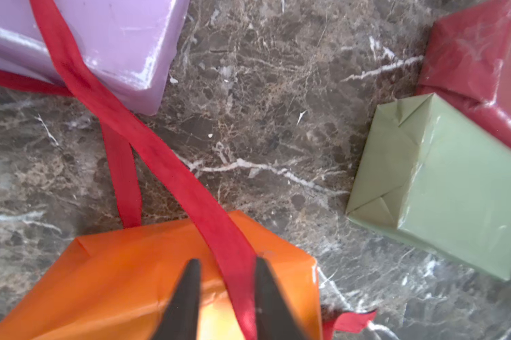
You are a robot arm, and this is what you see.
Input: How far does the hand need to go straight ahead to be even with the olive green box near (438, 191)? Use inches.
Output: 4.3 in from the fingertips.
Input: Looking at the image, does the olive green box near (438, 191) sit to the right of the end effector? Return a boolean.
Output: true
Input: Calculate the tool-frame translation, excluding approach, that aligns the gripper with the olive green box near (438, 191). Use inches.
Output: Go 7.9 in right and 1.9 in down.
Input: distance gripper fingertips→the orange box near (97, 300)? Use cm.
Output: Roughly 5.5 cm.
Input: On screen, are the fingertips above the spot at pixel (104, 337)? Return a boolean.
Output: True.
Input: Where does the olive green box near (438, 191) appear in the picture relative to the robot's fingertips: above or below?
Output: The olive green box near (438, 191) appears above the robot's fingertips in the picture.
